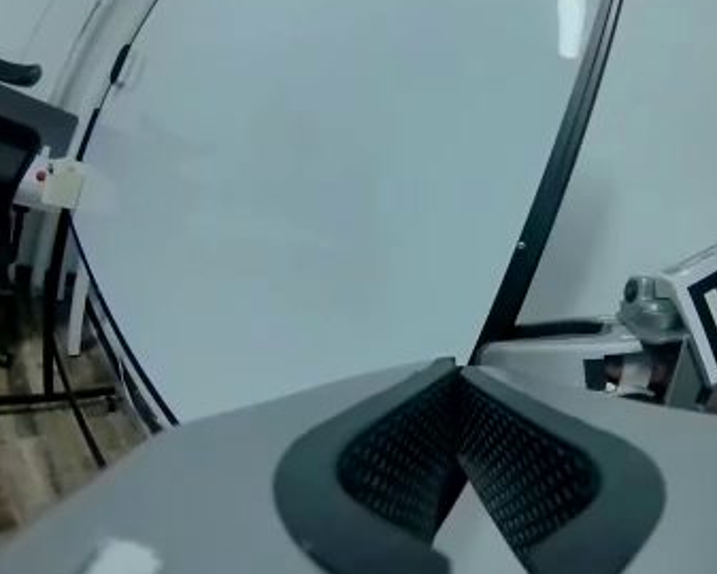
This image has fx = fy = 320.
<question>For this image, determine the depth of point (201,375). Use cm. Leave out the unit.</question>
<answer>43.2</answer>
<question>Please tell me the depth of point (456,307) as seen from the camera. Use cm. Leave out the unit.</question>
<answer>24.8</answer>
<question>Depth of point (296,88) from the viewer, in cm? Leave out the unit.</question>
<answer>34.8</answer>
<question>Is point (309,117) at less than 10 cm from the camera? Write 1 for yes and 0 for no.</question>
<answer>0</answer>
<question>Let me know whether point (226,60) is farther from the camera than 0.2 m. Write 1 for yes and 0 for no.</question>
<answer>1</answer>
